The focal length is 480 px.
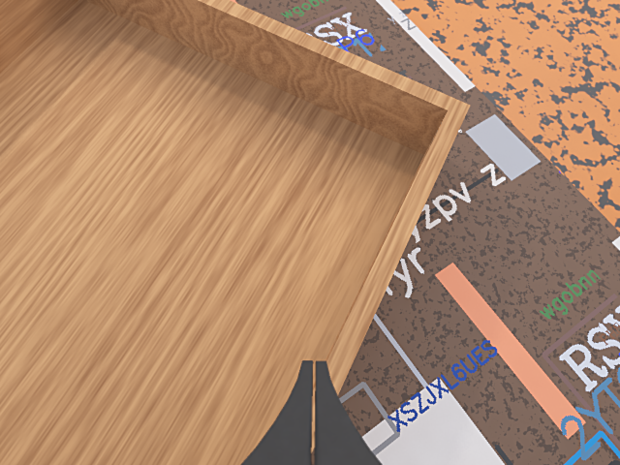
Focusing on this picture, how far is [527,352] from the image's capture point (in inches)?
7.89

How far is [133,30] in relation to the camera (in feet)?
0.83

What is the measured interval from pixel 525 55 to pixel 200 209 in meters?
0.20

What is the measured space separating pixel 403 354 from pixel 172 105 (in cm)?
15.9

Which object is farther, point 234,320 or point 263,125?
point 263,125

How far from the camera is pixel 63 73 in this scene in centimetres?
23.8

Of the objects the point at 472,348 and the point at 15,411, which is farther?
the point at 472,348

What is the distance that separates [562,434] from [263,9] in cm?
25.5

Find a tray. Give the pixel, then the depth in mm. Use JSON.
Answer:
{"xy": [191, 222], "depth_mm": 210}

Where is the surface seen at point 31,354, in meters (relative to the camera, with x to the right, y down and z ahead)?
(-0.106, 0.046, 0.182)

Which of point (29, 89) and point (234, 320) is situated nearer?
point (234, 320)

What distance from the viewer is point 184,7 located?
8.92 inches

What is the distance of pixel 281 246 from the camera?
0.683ft

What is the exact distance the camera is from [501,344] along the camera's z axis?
0.20 m

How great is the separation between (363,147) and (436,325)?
90mm

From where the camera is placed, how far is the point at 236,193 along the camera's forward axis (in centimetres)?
21.7

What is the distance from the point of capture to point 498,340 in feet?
0.66

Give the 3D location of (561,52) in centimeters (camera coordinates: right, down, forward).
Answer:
(14.5, -10.4, 27.7)
